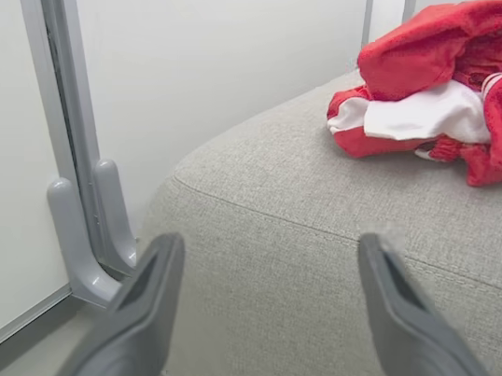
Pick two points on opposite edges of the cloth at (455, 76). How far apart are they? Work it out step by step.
Physical size ≈ 13.4 cm
Edge pixels: (444, 5), (473, 185)
Size in pixels = √((473 - 444)² + (185 - 5)²) = 182 px
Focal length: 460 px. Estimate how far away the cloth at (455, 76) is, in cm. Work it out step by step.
Distance from the camera = focal length · physical size / size in pixels = 460 · 13.4 / 182 = 33.9 cm
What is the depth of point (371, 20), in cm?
142.6
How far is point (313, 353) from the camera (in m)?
0.350
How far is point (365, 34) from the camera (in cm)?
144.0
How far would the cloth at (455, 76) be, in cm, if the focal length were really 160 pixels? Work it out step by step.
Distance from the camera = focal length · physical size / size in pixels = 160 · 13.4 / 182 = 11.8 cm
